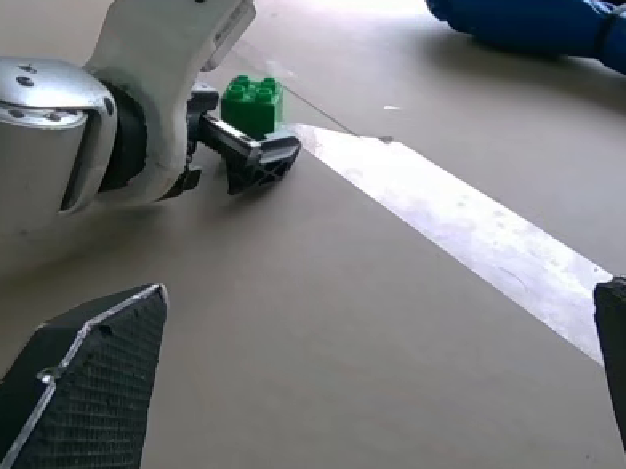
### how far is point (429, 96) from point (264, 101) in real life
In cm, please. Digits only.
15.2

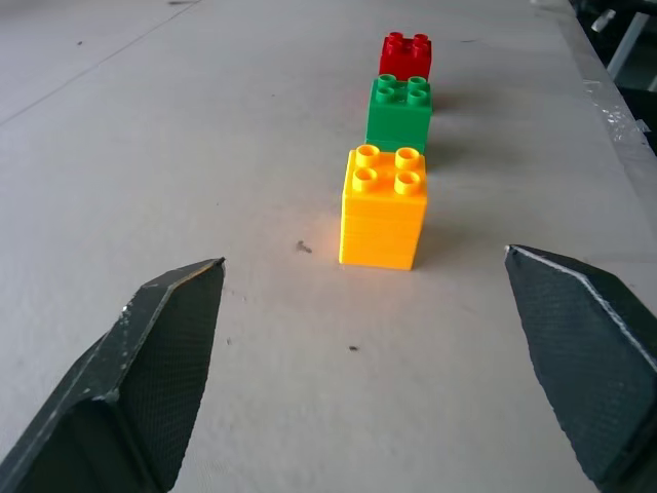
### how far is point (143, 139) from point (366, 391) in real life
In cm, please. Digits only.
19.4

